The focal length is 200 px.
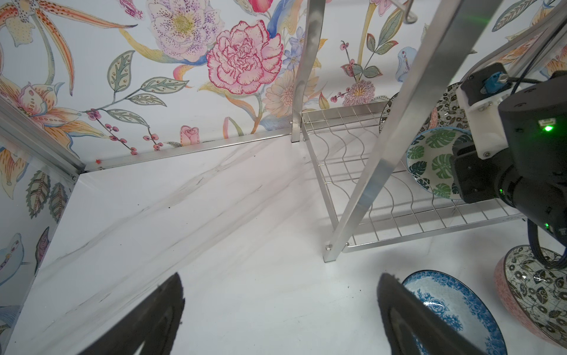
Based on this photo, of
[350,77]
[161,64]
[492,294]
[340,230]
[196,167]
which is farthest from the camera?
[350,77]

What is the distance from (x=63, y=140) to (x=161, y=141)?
191 millimetres

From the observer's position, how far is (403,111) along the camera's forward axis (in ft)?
0.363

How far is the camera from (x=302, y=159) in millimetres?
461

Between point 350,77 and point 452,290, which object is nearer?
point 452,290

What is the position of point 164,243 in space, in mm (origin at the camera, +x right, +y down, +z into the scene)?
(-211, 119, 359)

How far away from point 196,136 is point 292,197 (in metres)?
0.293

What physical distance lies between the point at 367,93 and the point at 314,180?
29.3 cm

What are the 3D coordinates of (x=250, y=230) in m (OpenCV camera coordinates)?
(-0.057, 0.101, 0.369)

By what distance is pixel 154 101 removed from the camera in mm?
422

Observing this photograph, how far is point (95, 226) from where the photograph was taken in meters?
0.380

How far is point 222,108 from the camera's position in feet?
1.545

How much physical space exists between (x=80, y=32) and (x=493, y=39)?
2.894 feet

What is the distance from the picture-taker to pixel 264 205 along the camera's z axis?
39.7 cm

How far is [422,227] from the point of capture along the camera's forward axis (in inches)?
14.33

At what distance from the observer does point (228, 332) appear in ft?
0.939

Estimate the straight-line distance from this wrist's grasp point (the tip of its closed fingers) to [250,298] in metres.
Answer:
0.256

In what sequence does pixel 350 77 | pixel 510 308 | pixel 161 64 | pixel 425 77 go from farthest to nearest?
pixel 350 77
pixel 161 64
pixel 510 308
pixel 425 77

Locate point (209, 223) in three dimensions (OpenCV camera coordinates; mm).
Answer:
(-136, 91, 378)

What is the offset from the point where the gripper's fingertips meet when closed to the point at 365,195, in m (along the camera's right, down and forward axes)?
(0.077, -0.032, 0.084)

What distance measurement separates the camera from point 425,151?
37.2 centimetres

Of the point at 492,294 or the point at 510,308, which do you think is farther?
the point at 492,294

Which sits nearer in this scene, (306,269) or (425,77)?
(425,77)

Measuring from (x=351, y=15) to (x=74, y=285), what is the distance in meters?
0.668

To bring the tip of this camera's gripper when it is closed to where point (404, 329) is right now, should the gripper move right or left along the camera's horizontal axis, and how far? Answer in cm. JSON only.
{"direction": "right", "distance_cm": 5.1}

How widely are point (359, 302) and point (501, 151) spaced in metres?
0.259

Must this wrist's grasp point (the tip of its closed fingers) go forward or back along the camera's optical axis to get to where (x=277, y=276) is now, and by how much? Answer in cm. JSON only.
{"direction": "forward", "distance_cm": 23.1}
